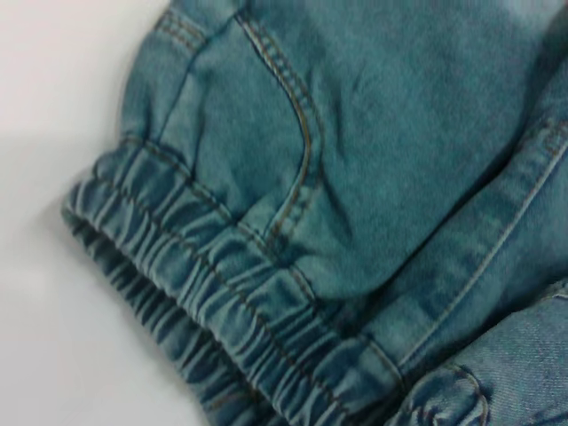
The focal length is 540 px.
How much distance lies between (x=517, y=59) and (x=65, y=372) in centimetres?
26.8

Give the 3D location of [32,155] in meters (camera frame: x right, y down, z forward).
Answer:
(-0.102, -0.025, 0.229)

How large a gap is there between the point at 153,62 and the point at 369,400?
0.17 meters

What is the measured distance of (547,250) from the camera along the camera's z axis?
0.849ft

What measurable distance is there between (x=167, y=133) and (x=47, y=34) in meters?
0.07

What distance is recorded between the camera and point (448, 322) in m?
0.23

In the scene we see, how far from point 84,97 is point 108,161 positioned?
3.4 cm

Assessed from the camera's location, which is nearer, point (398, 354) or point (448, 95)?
point (398, 354)

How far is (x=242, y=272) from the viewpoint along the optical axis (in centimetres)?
22.6

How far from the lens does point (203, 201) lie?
0.23 metres

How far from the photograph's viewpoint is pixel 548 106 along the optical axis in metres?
0.28

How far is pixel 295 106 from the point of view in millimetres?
261

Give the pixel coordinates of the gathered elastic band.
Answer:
[221, 328]

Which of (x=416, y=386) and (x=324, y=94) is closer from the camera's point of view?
(x=416, y=386)

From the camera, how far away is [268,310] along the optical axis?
22.3 cm

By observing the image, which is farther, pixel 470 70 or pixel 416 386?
pixel 470 70

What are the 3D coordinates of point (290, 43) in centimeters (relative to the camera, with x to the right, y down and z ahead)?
(0.6, -8.3, 26.2)

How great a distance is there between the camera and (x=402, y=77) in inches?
10.90
